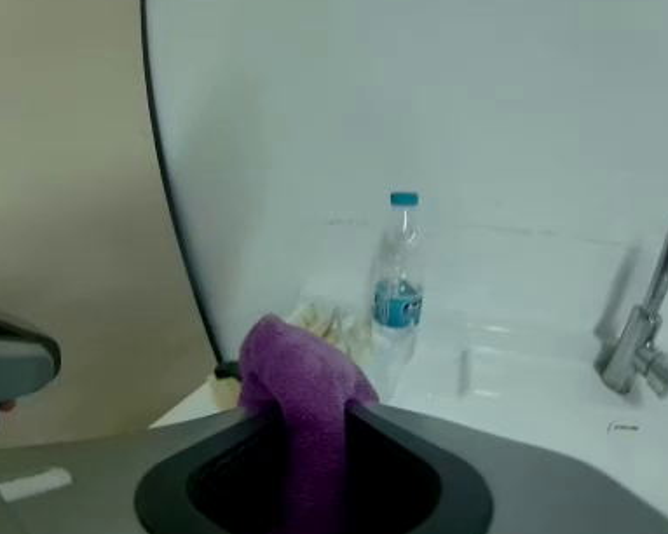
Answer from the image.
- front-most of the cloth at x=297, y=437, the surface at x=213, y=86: The cloth at x=297, y=437
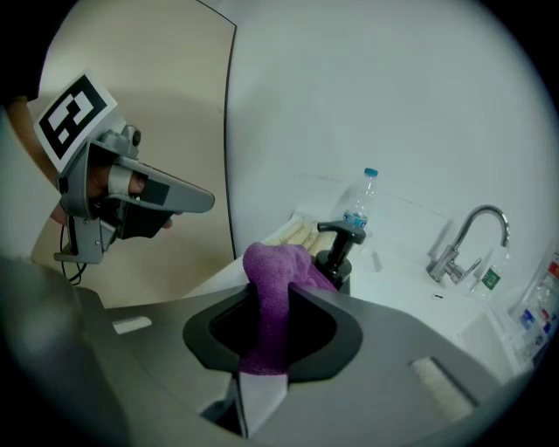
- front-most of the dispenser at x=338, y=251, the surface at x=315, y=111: The dispenser at x=338, y=251
